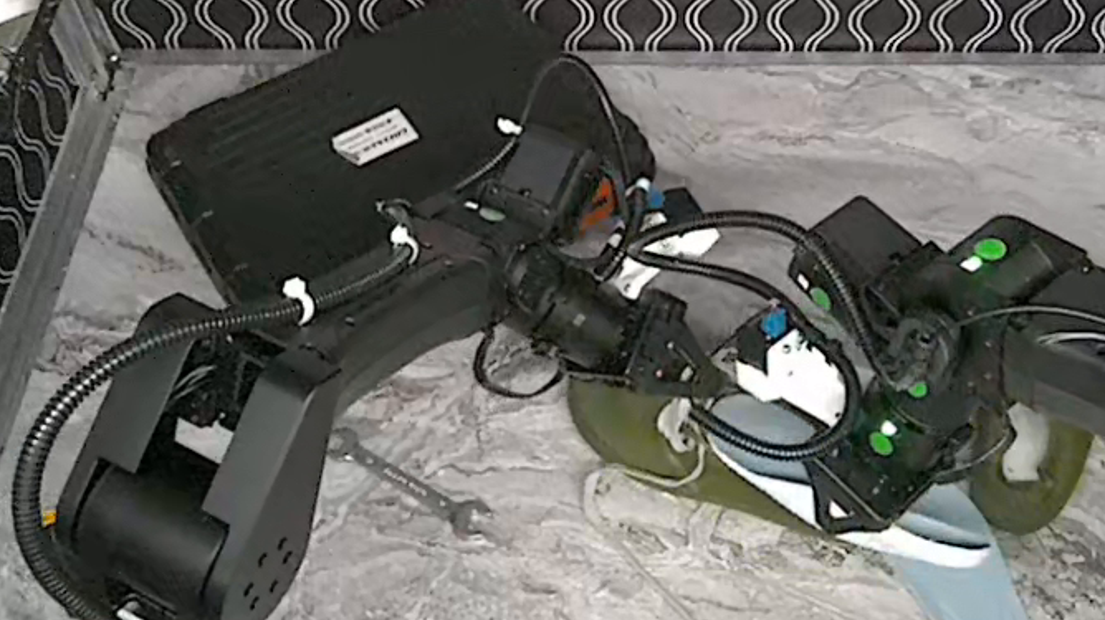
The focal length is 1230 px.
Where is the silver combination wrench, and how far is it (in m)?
(468, 513), 0.931 m
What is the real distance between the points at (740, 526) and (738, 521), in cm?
0.4
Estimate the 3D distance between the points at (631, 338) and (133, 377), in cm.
35.7
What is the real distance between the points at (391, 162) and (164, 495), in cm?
54.1
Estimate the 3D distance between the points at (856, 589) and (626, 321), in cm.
27.3
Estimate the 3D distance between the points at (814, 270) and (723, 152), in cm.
47.3
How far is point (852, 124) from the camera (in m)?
1.182
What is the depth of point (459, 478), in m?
0.954
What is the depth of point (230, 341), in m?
0.552
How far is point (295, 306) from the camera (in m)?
0.560
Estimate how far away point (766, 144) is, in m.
1.173
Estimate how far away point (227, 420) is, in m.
0.564
